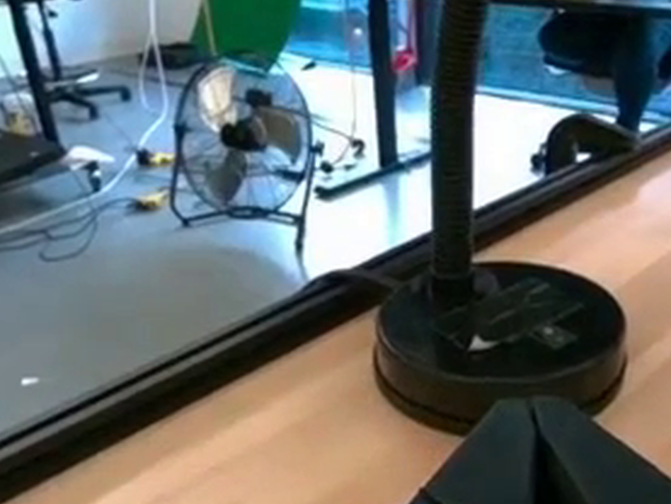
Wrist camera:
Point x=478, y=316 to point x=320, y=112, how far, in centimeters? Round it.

approx. 334 cm

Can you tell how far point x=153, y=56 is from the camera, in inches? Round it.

approx. 192 in

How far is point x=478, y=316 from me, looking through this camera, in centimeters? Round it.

approx. 38 cm

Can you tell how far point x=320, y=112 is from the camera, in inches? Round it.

approx. 144 in

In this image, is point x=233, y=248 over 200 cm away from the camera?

yes

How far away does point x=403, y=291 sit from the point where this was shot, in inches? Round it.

approx. 16 in

